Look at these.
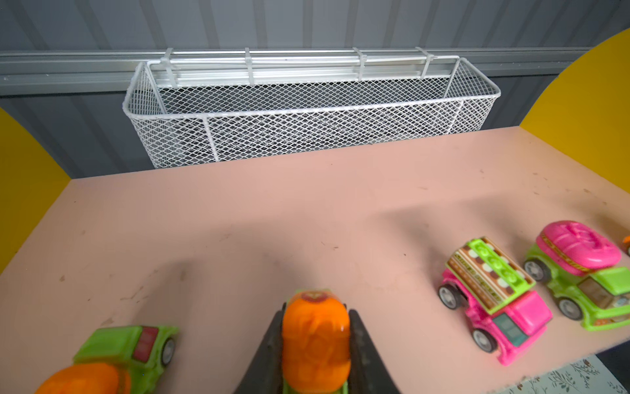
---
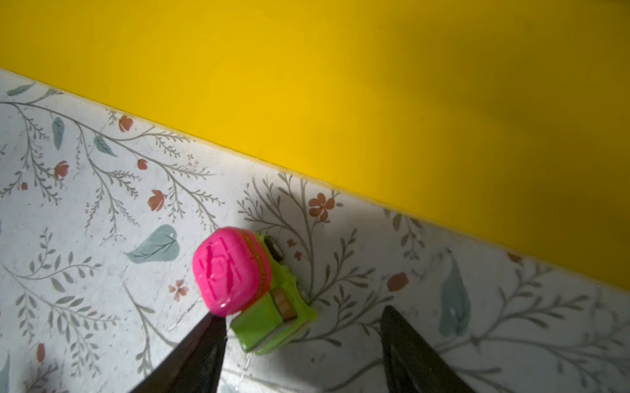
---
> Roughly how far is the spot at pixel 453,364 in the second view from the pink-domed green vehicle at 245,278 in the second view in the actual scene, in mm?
roughly 93mm
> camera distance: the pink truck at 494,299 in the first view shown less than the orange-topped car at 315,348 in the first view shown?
no
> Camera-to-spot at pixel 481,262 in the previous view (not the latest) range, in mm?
roughly 114mm
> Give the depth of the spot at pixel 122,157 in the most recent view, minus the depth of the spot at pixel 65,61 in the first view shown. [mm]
-83mm
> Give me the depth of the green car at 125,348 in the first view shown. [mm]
roughly 88mm
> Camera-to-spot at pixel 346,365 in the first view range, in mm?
roughly 76mm
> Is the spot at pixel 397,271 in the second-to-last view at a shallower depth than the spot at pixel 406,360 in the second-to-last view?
no
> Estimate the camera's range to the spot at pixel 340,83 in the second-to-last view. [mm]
roughly 303mm
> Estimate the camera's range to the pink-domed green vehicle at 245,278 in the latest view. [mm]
roughly 81mm
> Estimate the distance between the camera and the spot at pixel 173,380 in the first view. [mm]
roughly 104mm
